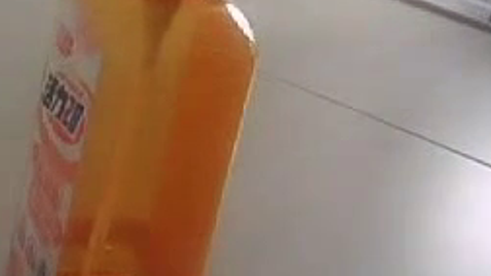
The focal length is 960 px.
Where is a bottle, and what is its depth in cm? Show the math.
Location: (149, 70)
Edge pixels: (46, 73), (242, 115)
Size in pixels = sqrt((242 - 46)^2 + (115 - 73)^2) = 200 px
Actual size ≈ 8.0 cm
Distance from the camera = focal length * actual size / size in pixels = 960 * 8.0 / 200 = 38.4 cm
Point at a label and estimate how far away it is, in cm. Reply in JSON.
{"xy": [71, 74], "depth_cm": 37.0}
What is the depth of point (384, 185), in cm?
73.4
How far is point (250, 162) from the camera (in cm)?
73.0
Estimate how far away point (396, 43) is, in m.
1.100
